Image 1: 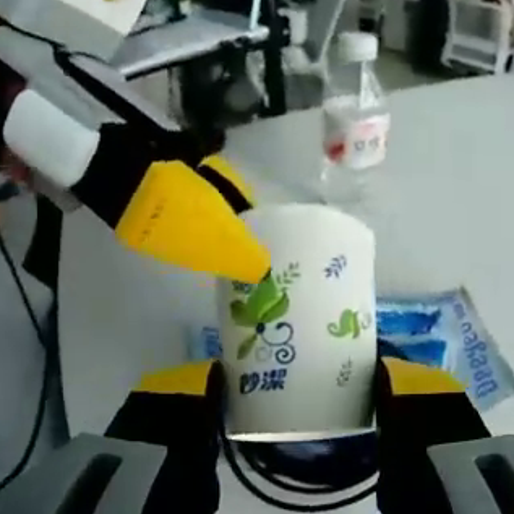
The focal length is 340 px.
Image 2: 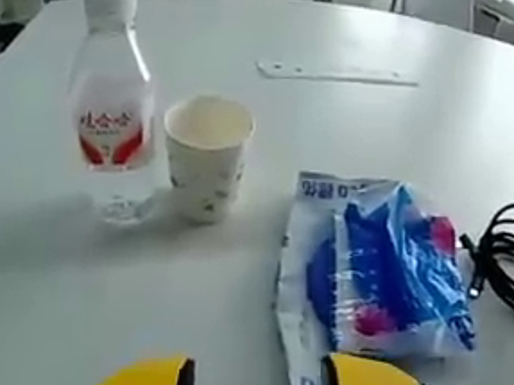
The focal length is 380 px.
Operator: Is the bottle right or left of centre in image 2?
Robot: Left.
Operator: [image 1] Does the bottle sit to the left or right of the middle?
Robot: Right.
